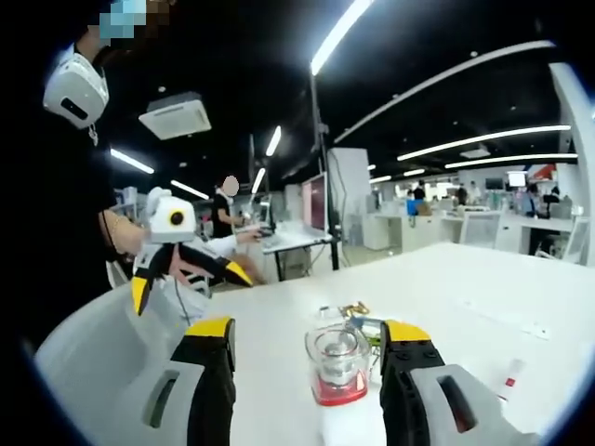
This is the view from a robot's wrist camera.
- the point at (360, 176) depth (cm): 480
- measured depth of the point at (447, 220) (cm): 212
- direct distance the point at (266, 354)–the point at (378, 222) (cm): 384
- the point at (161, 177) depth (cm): 454
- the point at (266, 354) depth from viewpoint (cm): 30
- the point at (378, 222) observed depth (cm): 382
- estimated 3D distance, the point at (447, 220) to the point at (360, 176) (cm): 302
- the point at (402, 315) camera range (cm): 38
